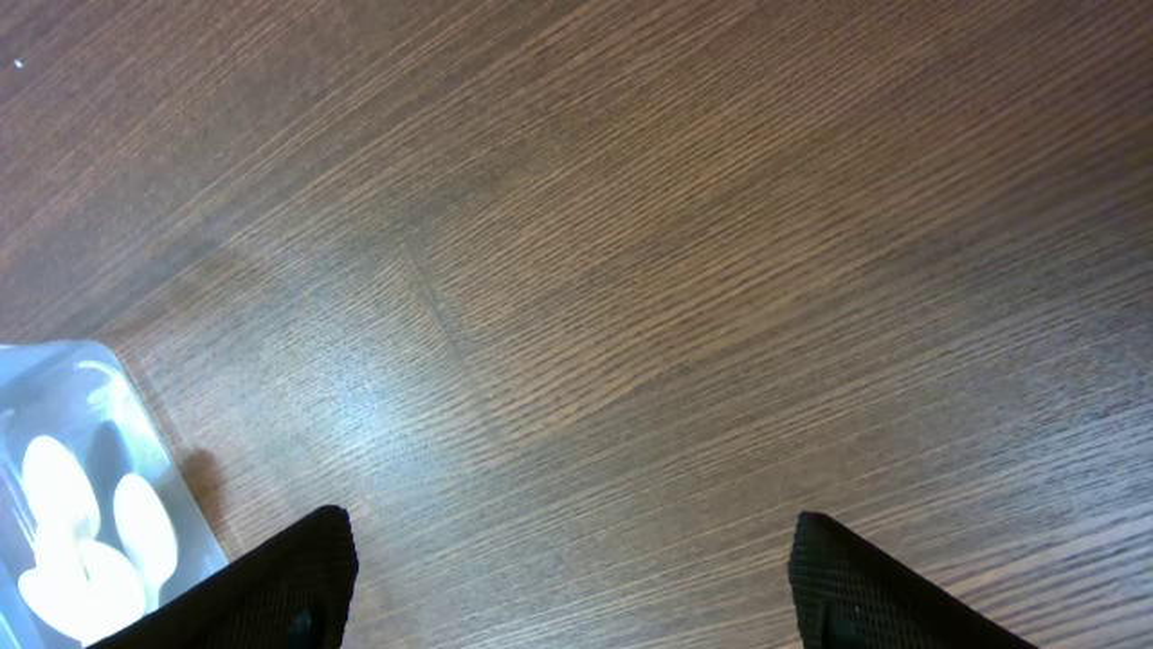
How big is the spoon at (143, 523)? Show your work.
Real span ≈ 5.6 cm
Edge pixels: (127, 474), (163, 582)
Apparent span = sqrt((163 - 127)^2 + (582 - 474)^2) = 114 px
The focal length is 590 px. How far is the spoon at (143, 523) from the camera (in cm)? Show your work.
Distance = focal length * real span / apparent span = 590 * 5.6 / 114 = 29.0 cm
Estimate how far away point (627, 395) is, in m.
0.236
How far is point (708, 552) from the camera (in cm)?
23.6
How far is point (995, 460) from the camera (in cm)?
21.0
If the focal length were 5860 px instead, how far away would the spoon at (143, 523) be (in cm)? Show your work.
Distance = focal length * real span / apparent span = 5860 * 5.6 / 114 = 287.9 cm
